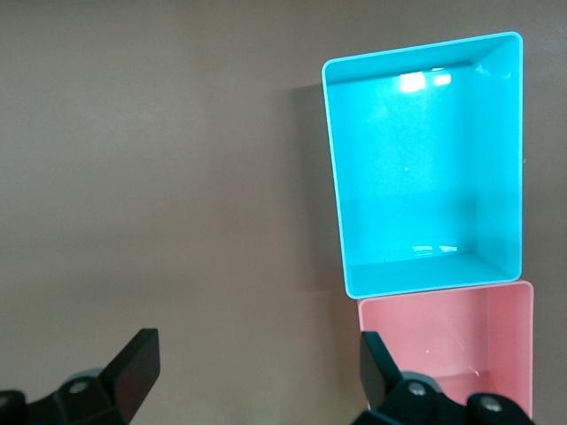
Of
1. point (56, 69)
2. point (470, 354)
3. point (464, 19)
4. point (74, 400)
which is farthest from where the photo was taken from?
point (470, 354)

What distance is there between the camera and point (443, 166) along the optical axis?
53.4 centimetres

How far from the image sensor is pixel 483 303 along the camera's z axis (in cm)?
57.5

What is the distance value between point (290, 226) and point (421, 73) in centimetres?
30.5

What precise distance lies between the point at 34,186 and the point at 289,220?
0.430m

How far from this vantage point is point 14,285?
609 mm

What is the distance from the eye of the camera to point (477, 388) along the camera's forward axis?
61.0 centimetres

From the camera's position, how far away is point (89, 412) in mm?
95

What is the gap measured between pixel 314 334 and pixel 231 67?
46.2 cm

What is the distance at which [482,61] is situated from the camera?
1.564ft

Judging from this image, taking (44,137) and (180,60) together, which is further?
(44,137)

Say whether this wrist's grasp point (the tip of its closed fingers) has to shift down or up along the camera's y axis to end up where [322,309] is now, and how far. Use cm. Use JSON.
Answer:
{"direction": "down", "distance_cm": 10.5}

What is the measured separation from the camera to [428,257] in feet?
1.855

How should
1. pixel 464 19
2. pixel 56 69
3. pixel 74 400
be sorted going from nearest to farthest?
1. pixel 74 400
2. pixel 464 19
3. pixel 56 69

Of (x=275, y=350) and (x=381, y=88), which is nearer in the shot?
(x=381, y=88)

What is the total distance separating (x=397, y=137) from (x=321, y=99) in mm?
131

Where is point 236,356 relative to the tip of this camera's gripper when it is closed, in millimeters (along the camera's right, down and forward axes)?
(-78, 199, 456)

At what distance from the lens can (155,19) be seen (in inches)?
19.95

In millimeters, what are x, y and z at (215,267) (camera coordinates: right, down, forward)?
(-119, 92, 585)

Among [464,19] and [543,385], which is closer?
[464,19]

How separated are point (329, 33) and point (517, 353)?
565mm

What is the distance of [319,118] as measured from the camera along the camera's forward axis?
1.726ft

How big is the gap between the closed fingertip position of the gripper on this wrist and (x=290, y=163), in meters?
0.404

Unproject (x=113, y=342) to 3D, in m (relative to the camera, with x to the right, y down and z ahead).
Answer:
(-0.316, 0.236, 0.625)

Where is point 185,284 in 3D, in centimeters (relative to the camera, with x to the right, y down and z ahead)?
(-17.4, 12.3, 59.4)

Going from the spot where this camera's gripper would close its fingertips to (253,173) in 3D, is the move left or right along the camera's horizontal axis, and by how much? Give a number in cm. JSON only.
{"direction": "left", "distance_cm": 4.0}

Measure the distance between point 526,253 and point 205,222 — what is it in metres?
0.529
